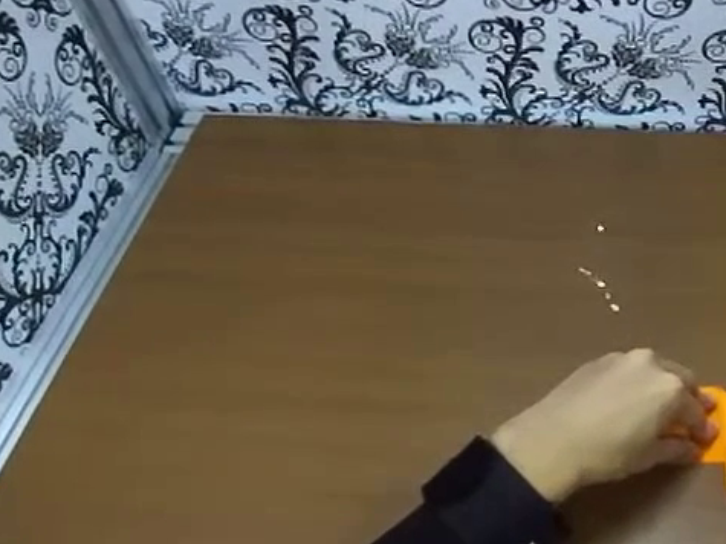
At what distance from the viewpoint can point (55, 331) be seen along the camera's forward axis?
0.890 meters

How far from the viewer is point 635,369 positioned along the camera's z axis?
1.681 feet

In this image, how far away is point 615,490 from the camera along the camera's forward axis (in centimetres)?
57.1

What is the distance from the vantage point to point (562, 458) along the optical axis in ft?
1.581

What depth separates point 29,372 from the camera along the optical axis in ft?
2.822

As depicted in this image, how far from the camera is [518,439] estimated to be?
1.617 feet

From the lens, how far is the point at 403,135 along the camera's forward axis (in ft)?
3.109
